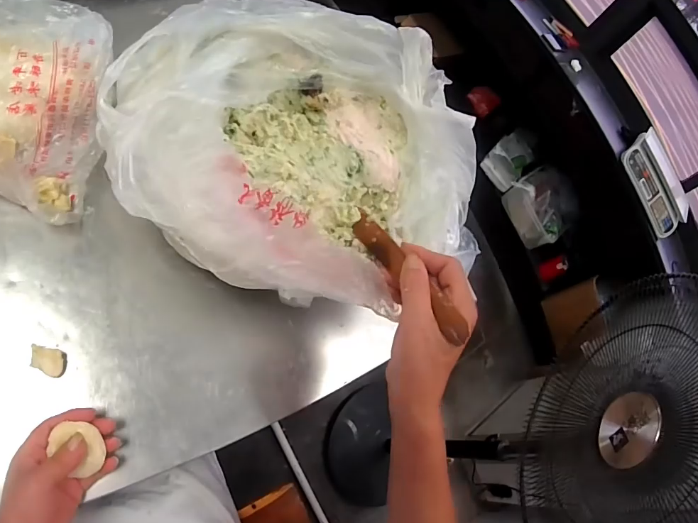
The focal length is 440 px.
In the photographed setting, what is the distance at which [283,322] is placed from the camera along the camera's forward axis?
0.490 metres

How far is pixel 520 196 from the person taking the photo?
177.9 centimetres

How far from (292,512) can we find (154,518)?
234 millimetres

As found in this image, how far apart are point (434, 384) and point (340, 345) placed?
0.191m

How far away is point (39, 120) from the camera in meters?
0.393

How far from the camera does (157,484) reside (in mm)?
470

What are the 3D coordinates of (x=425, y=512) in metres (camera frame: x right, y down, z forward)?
(0.081, 0.216, 0.336)

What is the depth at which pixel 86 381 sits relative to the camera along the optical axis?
37.2 cm

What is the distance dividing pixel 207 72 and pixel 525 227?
170.7cm

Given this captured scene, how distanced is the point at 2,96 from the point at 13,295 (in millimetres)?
237

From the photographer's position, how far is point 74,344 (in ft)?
1.240

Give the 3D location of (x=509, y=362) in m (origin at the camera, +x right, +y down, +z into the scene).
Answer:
(0.729, 0.430, 1.807)

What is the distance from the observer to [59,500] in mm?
279

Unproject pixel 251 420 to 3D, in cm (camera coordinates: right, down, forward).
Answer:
(-9.8, 17.2, 43.9)

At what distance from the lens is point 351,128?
47.4cm

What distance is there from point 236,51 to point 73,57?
209 mm

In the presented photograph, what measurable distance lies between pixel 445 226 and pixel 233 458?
3.544 feet

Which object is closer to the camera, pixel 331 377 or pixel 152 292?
pixel 152 292

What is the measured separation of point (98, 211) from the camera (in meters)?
0.427
